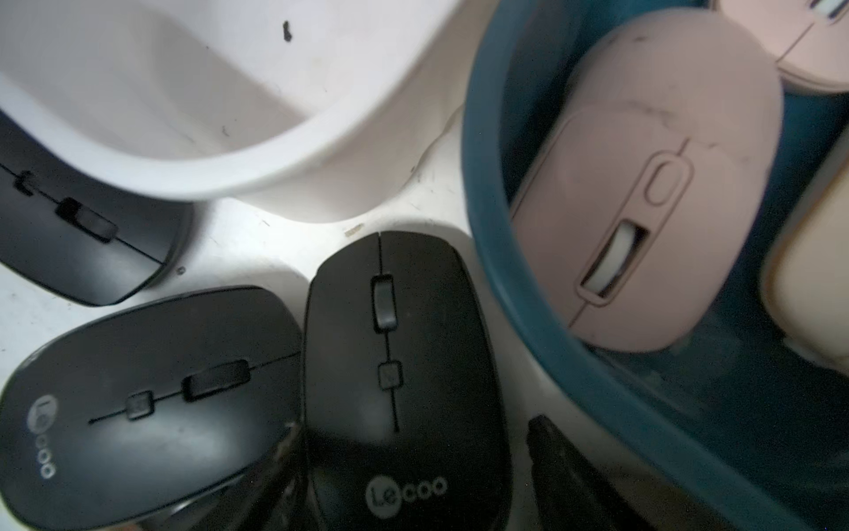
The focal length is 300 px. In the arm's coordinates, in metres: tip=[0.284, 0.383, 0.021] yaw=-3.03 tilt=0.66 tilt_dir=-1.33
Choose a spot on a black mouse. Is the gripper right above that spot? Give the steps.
Black mouse: at (399, 367)
Spot straight below the gripper: (423, 431)
Offset right in the image ≈ -0.005 m
Offset up in the image ≈ 0.021 m
Image right, in the arm's axes = (cos(yaw), sin(yaw)) = (cos(-3.03), sin(-3.03)) = (-0.994, -0.111)
Image up, in the arm's axes = (-sin(yaw), cos(yaw)) = (0.111, -0.994)
Move = offset right · image right + offset up · image up = -0.005 · (-0.994, -0.111) + 0.021 · (0.111, -0.994) = (0.007, -0.020) m
Goal = tip + move = (0.284, 0.383) + (0.007, -0.020) = (0.291, 0.363) m
Distance to move = √(0.007² + (-0.020)²) = 0.021 m
Lined up (within 0.02 m)? 0.021 ≥ 0.02, so no
